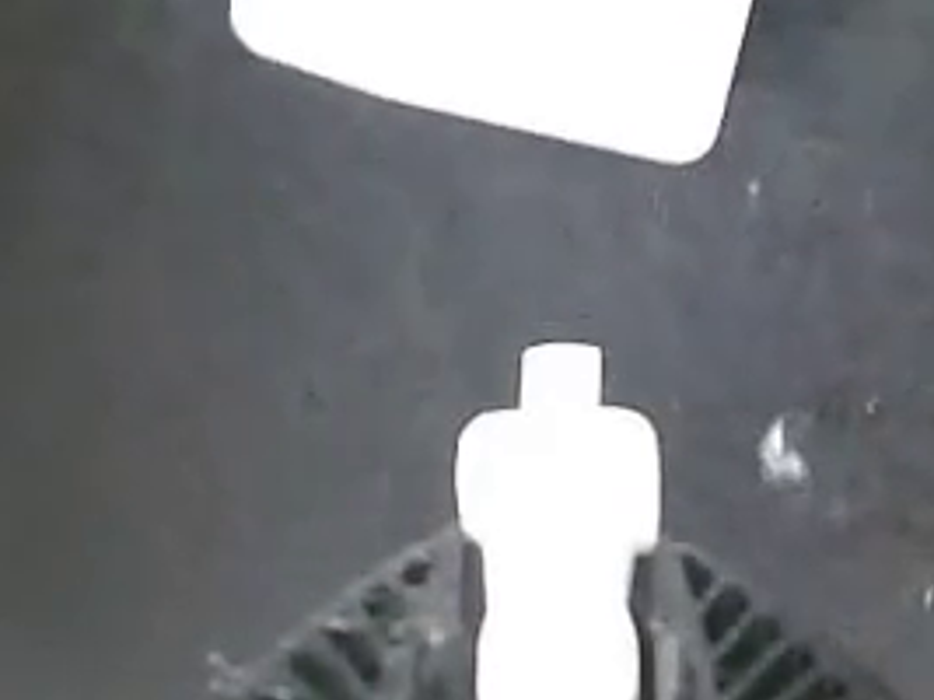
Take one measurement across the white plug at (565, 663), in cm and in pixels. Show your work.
Actual size ≈ 1.3 cm
Edge pixels: (477, 663), (638, 663)
Size in the image = 638 − 477 = 161 px
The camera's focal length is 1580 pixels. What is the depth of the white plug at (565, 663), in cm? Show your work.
Distance = focal length × actual size / size in the image = 1580 × 1.3 / 161 = 12.8 cm
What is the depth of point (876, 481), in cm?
20.3
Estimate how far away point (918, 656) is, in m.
0.221
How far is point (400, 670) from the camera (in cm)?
11.2
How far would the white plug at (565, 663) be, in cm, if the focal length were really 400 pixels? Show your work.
Distance = focal length × actual size / size in the image = 400 × 1.3 / 161 = 3.2 cm
